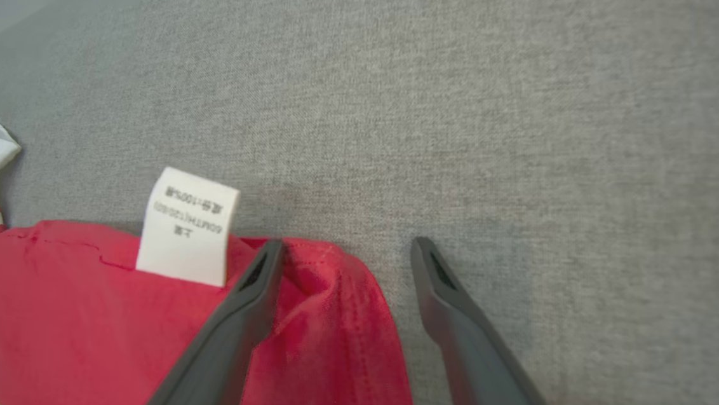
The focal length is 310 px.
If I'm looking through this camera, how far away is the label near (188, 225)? It's 0.08 metres away.
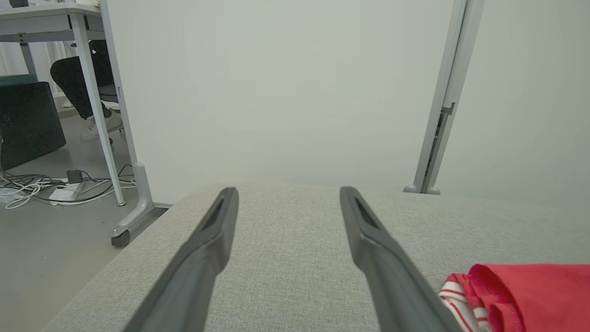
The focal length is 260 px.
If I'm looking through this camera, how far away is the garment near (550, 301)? It's 0.20 metres away.
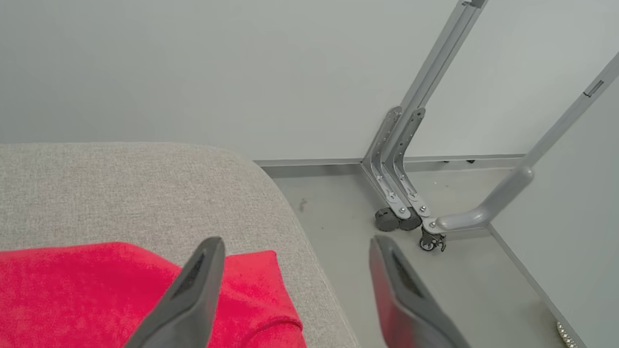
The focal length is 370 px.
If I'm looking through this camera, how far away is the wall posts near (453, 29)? It's 0.78 metres away.
